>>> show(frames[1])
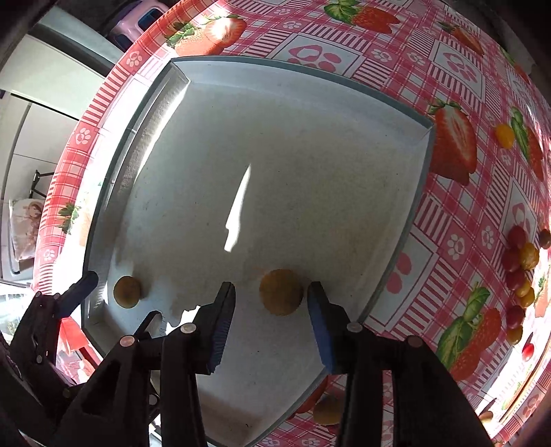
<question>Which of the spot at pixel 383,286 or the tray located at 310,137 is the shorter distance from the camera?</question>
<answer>spot at pixel 383,286</answer>
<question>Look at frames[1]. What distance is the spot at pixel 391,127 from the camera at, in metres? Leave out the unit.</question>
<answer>0.111</answer>
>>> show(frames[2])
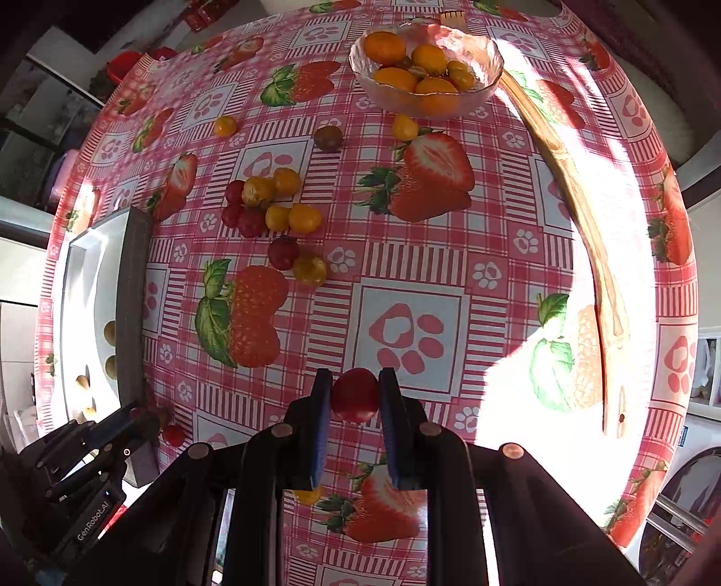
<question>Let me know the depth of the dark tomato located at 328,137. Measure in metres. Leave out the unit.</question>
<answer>0.183</answer>
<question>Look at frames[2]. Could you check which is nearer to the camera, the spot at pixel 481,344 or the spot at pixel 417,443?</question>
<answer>spot at pixel 417,443</answer>
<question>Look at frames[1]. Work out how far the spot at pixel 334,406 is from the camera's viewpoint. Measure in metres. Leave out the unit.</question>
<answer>0.115</answer>
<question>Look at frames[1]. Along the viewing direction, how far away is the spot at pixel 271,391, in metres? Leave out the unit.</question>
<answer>0.134</answer>
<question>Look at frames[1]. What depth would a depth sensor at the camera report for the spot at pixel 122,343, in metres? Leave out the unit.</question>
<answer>0.064</answer>
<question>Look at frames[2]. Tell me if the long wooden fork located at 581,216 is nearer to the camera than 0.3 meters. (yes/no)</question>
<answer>yes</answer>
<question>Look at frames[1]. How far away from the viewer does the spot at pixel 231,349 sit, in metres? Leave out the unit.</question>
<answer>0.141</answer>
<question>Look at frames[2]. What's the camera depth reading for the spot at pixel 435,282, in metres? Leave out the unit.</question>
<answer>0.173</answer>
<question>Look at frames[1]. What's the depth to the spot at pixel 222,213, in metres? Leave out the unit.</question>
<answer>0.143</answer>
